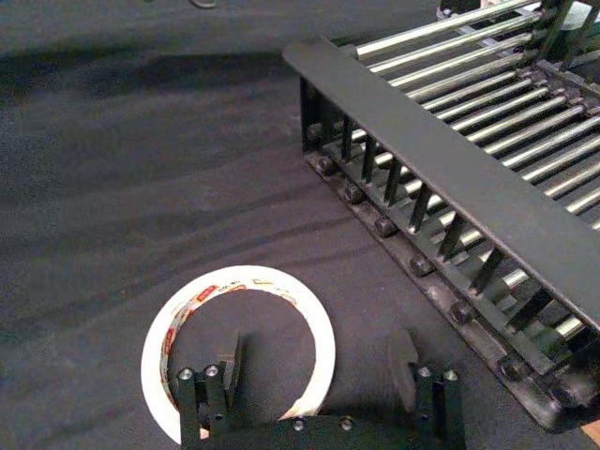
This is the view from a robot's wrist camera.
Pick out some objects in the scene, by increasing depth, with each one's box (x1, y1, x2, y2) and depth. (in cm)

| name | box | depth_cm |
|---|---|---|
| black metal dish rack | [284, 0, 600, 432] | 14.0 |
| white tape roll | [141, 265, 336, 443] | 18.5 |

